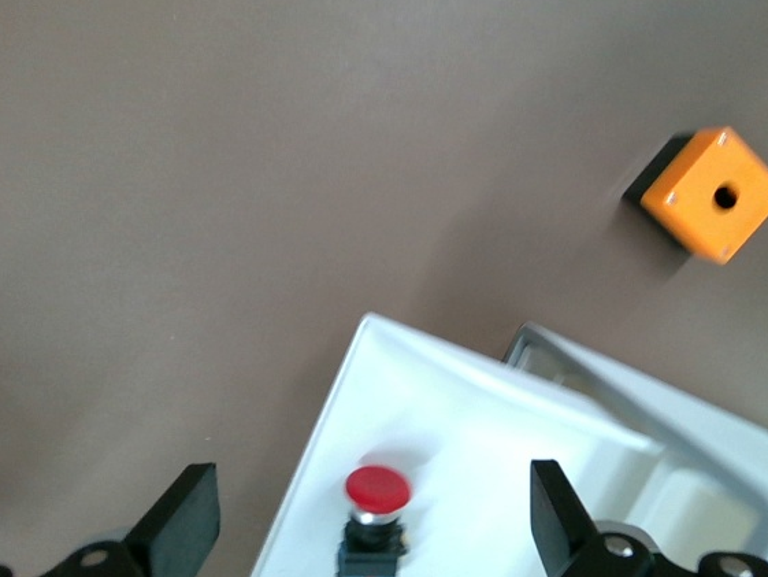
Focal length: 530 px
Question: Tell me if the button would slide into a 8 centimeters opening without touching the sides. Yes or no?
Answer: yes

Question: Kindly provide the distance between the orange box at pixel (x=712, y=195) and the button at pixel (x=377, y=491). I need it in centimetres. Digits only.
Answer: 32.8

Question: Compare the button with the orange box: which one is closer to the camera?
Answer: button

